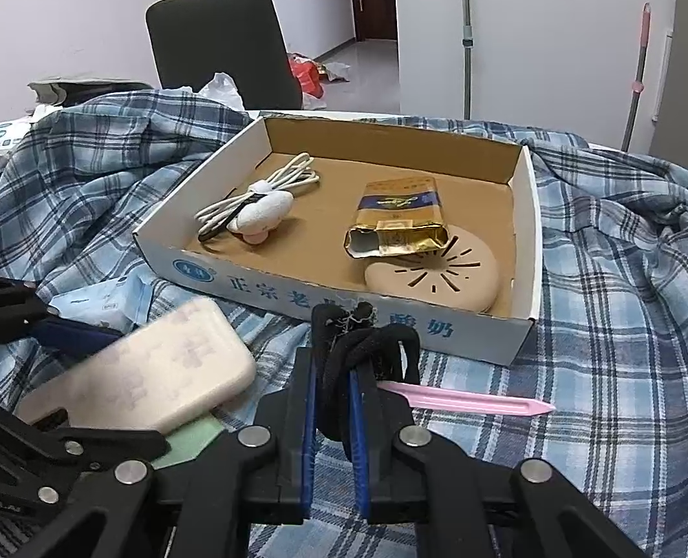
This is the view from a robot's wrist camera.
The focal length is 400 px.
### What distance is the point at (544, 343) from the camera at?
From the lens, the point at (544, 343) is about 0.205 meters away.

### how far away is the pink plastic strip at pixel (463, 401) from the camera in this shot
The pink plastic strip at pixel (463, 401) sits 0.119 meters from the camera.

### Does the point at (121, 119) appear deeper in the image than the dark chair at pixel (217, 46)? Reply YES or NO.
NO

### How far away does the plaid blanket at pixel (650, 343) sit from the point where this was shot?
The z-distance from the camera to the plaid blanket at pixel (650, 343) is 0.189 meters.

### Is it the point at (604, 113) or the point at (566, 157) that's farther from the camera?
Seen from the camera, of the point at (604, 113) and the point at (566, 157) the further one is the point at (604, 113).

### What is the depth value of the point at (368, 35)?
The estimated depth of the point at (368, 35) from the camera is 3.546 meters.

